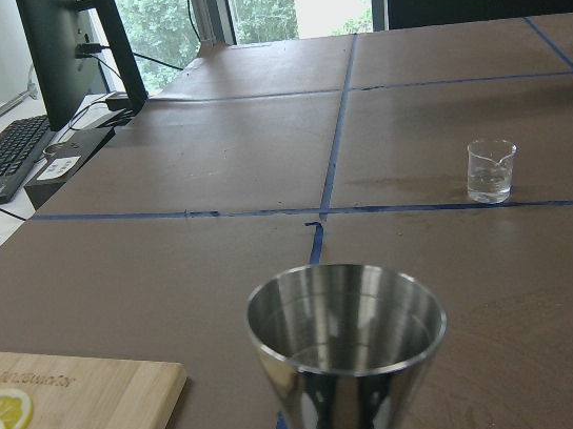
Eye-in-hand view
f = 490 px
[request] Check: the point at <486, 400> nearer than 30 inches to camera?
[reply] Yes
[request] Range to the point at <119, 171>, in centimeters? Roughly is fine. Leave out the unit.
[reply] 75
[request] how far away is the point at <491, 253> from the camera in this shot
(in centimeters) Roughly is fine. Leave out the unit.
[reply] 47
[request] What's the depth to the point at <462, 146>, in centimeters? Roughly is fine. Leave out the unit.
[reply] 66
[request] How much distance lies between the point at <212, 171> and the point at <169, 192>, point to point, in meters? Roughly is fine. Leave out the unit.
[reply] 0.07
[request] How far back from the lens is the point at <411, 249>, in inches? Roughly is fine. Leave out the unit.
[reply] 19
